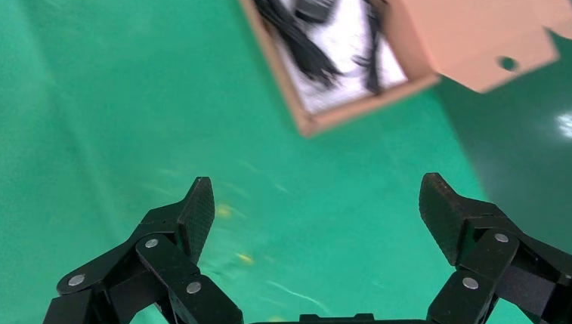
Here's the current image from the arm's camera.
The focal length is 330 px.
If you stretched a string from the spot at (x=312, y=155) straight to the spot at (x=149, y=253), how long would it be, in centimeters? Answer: 32
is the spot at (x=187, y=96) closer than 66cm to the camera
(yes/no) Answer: yes
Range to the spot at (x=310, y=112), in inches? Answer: 16
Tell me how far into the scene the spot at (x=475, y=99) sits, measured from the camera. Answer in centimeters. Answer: 47
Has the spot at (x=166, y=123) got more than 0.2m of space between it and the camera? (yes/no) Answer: yes
